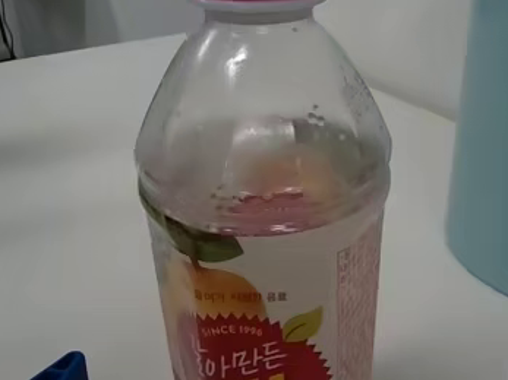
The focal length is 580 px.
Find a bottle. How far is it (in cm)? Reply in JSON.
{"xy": [267, 240], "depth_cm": 13.2}
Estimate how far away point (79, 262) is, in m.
0.354
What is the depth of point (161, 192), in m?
0.134
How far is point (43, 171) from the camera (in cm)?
45.8
